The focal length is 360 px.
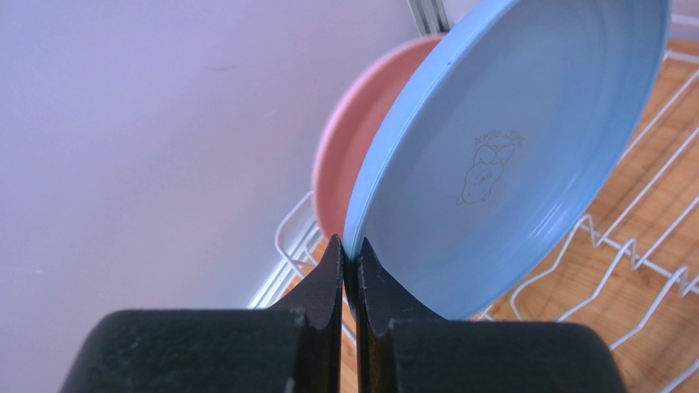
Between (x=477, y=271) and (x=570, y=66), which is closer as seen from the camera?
(x=570, y=66)

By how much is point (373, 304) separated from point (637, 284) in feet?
1.006

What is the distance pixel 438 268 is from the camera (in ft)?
0.627

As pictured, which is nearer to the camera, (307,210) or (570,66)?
(570,66)

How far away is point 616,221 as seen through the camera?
0.308 metres

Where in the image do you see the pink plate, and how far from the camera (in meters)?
(353, 155), 0.249 meters

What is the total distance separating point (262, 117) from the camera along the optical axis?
40.0 cm

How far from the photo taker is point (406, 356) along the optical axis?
0.032m

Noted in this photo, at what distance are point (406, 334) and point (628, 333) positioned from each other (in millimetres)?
327

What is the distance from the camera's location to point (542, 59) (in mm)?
137

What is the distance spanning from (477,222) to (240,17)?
298mm

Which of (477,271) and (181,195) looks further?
(181,195)

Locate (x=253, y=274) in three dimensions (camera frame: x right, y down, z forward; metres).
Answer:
(-0.138, 0.103, 0.485)

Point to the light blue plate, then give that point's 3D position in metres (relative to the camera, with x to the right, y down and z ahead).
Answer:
(509, 155), at (0.074, -0.021, 0.168)

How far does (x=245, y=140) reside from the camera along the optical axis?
0.398 metres

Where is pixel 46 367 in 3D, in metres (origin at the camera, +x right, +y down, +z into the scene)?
(-0.312, 0.170, 0.356)

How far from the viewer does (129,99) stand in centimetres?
30.6

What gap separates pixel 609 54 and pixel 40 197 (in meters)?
0.406

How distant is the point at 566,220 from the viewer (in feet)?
0.693
